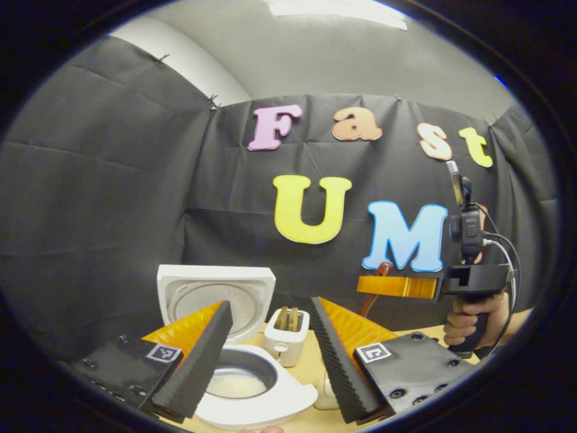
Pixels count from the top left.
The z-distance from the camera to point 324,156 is 89 cm.
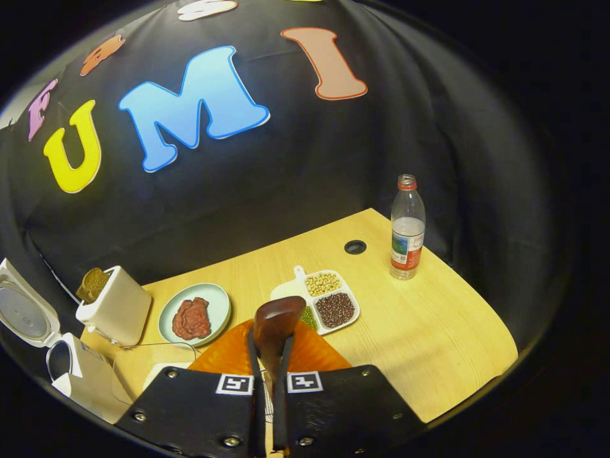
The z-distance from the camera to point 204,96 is 32 cm.
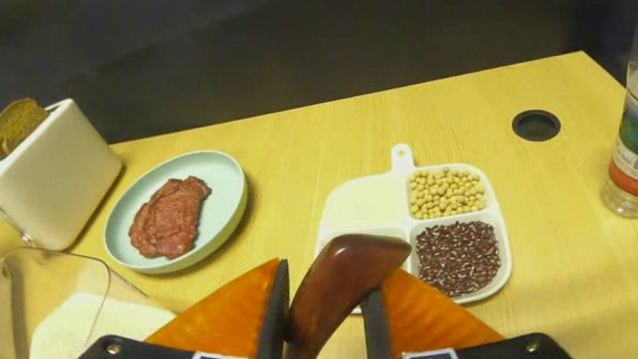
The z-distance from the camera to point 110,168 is 51 cm.
